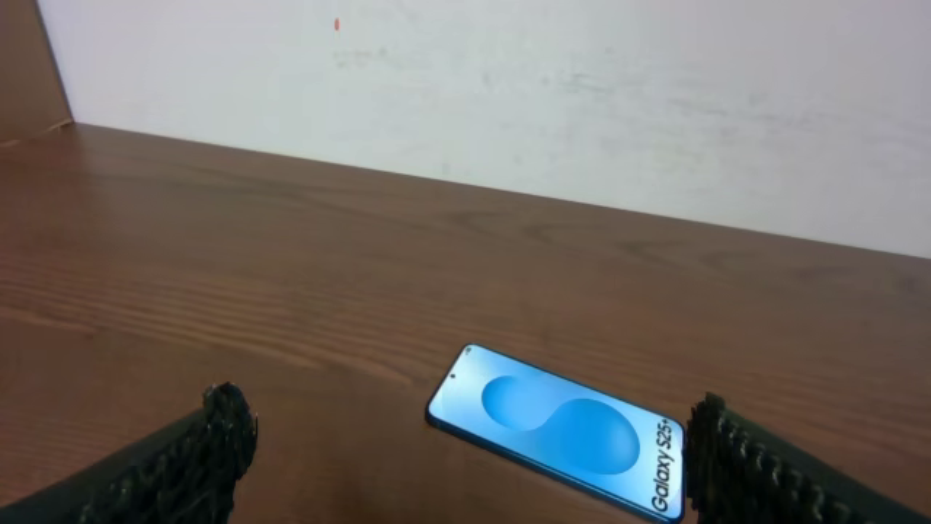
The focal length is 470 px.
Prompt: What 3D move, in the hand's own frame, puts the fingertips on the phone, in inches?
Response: 2.7 right, 6.1 down and 5.8 forward

